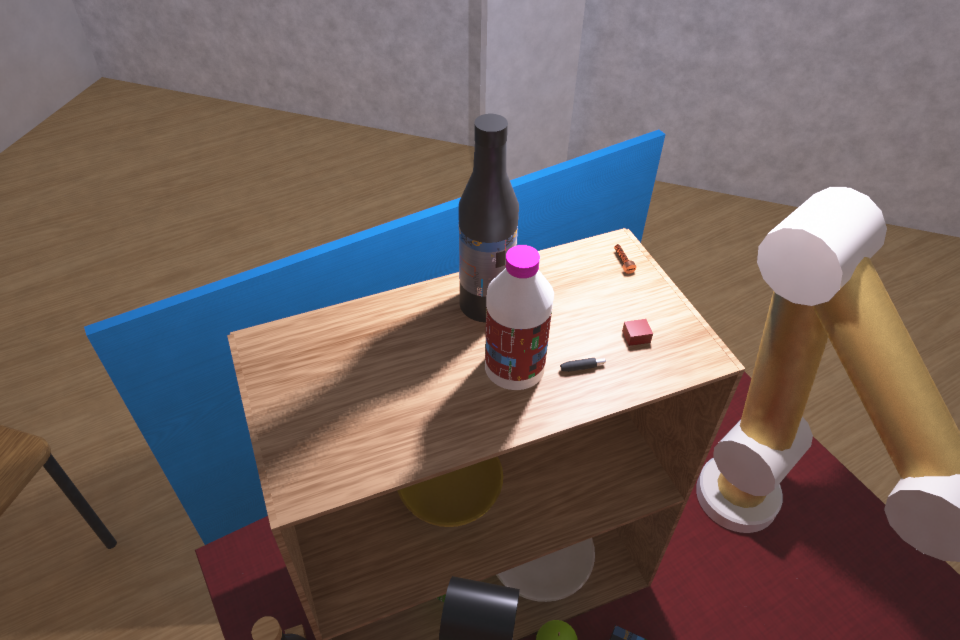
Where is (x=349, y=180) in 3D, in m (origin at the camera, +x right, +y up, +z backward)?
(-0.551, 0.589, -3.089)

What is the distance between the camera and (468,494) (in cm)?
95.4

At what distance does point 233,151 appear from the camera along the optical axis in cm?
322.3

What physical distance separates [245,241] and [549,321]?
2349mm

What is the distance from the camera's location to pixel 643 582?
1.155 m

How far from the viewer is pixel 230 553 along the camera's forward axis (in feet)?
3.890

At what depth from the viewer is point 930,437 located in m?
0.849

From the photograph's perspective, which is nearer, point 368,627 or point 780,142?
point 368,627

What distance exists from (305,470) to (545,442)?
0.425 m

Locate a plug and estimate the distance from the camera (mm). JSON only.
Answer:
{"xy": [581, 364], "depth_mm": 753}

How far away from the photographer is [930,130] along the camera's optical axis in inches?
103.70

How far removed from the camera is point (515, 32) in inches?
97.91

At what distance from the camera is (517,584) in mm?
1136

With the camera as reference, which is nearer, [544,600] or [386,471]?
[386,471]

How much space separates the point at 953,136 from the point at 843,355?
88.86 inches

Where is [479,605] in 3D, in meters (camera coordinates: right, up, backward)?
(0.000, -0.241, -0.617)

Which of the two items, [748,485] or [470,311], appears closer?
[470,311]

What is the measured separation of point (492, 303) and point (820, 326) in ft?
1.623
